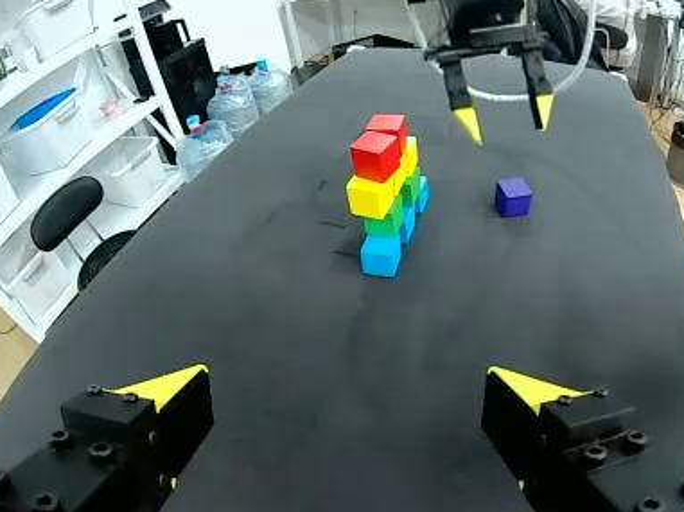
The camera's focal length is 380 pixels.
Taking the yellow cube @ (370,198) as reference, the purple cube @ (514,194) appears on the right side in the photo.
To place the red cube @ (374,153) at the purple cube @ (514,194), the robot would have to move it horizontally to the right in the image.
